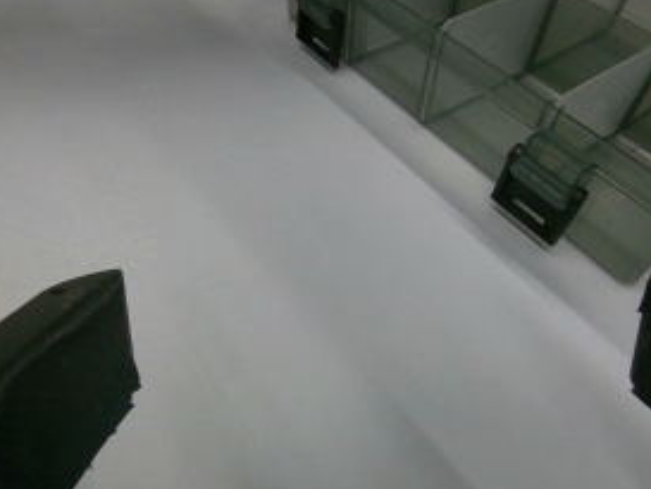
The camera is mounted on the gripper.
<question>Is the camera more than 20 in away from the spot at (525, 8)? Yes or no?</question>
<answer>no</answer>
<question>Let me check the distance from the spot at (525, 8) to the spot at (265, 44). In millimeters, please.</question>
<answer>It's about 111 mm.</answer>
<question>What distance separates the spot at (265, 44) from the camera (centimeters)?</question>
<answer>Maybe 23.8 cm.</answer>
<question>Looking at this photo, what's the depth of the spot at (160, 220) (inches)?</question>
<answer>The depth is 6.8 in.</answer>
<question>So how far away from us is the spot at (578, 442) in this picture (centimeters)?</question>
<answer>The camera is 13.4 cm from the spot at (578, 442).</answer>
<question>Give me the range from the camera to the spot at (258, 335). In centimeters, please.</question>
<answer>Estimated at 15.0 cm.</answer>
